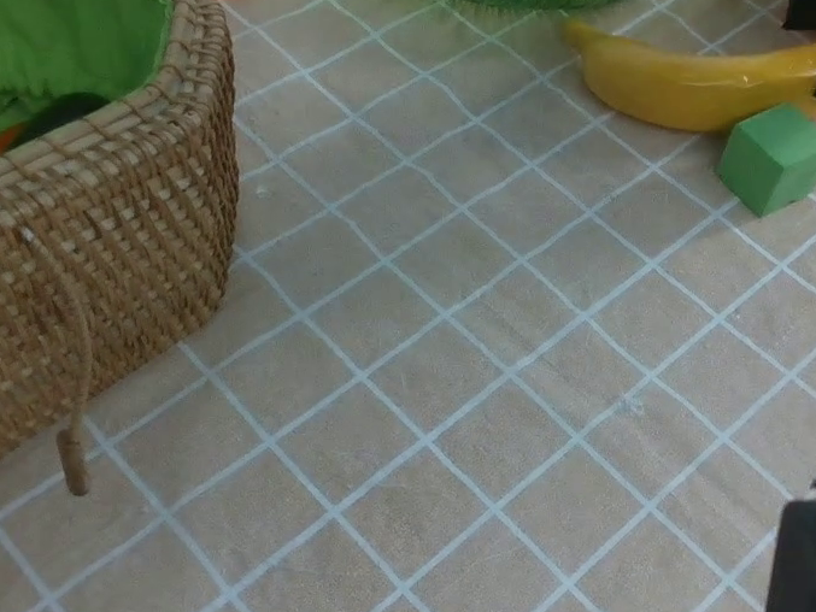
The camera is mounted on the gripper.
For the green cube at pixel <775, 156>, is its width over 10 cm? No.
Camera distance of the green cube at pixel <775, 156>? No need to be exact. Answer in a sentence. The range from the camera to the green cube at pixel <775, 156> is 52 cm.
